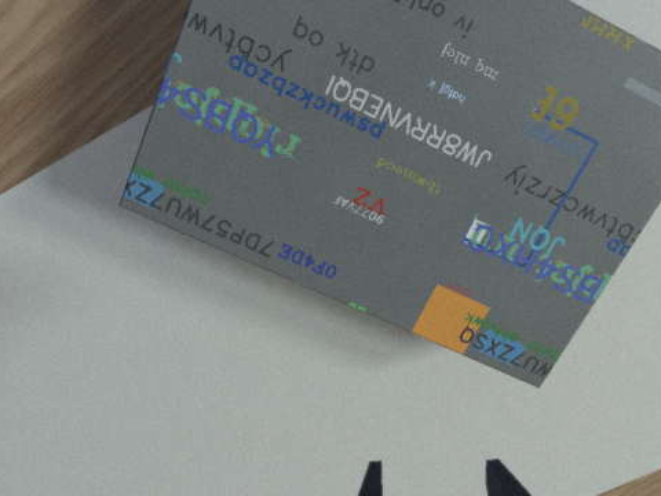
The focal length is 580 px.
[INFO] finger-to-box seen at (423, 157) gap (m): 0.089
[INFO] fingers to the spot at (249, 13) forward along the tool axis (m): 0.076
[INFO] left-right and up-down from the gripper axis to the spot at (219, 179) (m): left 0.055, up 0.039
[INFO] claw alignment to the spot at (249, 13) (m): left 0.043, up 0.083
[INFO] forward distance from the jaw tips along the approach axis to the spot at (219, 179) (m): 0.076
